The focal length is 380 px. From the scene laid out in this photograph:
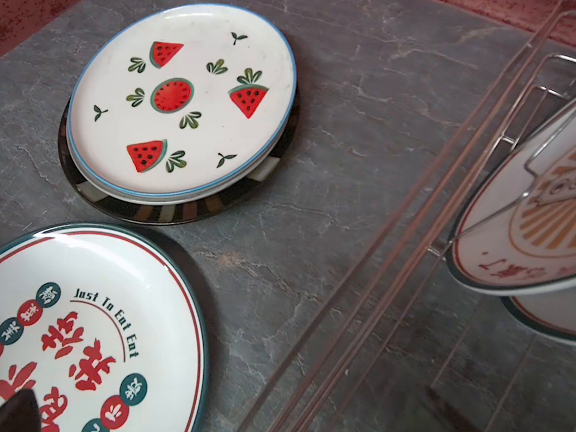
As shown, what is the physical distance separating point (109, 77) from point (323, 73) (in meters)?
0.213

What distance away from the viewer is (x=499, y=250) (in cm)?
24.3

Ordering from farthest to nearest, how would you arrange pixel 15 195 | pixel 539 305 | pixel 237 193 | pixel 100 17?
1. pixel 100 17
2. pixel 15 195
3. pixel 237 193
4. pixel 539 305

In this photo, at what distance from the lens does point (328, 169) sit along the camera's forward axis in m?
0.331

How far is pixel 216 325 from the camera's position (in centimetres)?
26.6

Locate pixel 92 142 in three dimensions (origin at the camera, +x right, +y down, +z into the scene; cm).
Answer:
(-17.3, -6.1, 30.4)

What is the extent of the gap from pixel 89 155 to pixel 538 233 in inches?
12.35

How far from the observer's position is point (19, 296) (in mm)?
248

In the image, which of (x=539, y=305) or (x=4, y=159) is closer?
(x=539, y=305)

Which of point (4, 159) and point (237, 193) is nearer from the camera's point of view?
point (237, 193)

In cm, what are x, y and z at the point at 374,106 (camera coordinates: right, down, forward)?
(7.5, -9.5, 36.4)

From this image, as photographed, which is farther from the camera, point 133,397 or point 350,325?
point 350,325

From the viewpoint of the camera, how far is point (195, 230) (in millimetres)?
300

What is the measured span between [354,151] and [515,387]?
18.5cm

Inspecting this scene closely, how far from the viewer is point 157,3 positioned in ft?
1.457

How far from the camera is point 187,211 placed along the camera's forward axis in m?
0.279

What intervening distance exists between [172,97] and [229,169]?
100 mm

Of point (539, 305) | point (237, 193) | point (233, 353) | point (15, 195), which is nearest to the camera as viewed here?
point (539, 305)

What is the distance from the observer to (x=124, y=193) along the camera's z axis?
10.70 inches

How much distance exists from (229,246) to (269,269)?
3.6cm

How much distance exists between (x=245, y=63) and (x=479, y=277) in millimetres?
241

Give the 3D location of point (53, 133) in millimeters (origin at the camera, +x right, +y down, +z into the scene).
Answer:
(-242, -80, 346)

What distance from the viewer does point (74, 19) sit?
43.1 cm
